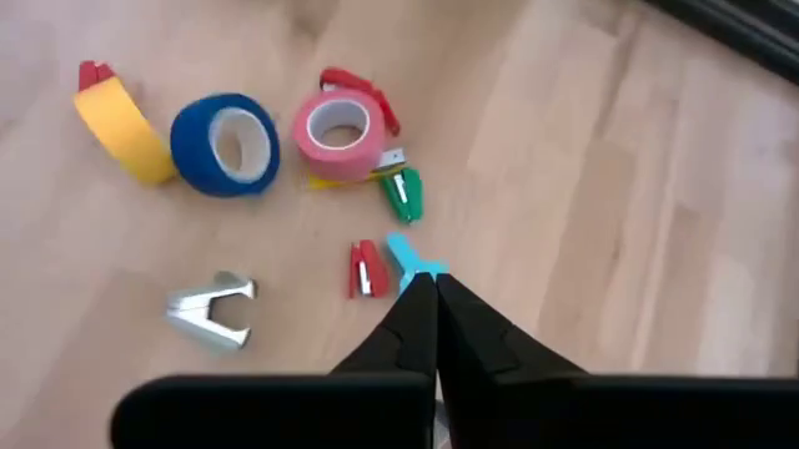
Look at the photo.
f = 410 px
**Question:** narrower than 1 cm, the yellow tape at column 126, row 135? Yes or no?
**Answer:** No.

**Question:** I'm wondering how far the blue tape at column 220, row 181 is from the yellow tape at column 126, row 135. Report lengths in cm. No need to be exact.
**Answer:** 5 cm.

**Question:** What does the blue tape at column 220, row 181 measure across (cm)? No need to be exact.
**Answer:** 6 cm.

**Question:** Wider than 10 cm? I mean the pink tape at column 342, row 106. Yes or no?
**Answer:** No.

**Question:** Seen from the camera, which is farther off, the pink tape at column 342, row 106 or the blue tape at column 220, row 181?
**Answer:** The pink tape.

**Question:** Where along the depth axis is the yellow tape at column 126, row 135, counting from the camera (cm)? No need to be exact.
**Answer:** 22 cm.

